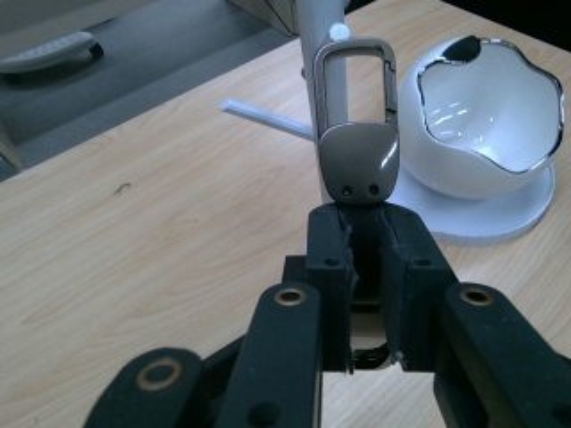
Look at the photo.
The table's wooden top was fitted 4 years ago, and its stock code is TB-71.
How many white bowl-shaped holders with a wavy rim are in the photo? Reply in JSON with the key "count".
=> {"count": 1}
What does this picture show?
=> A black robot gripper holds a metal clip above a light wooden table, with a white stand and a rounded white container with a wavy rim behind it.
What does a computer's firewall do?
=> It monitors network traffic and blocks connections that aren't allowed by its rules.
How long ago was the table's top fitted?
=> 4 years ago
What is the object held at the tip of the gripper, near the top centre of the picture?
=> A grey metal carabiner clip
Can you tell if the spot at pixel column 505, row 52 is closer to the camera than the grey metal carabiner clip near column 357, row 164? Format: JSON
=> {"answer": false}
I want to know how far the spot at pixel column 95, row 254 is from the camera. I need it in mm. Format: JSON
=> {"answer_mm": 359}
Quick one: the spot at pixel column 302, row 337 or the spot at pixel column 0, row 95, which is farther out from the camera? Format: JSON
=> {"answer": "spot at pixel column 0, row 95"}
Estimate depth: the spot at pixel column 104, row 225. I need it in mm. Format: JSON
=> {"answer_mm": 378}
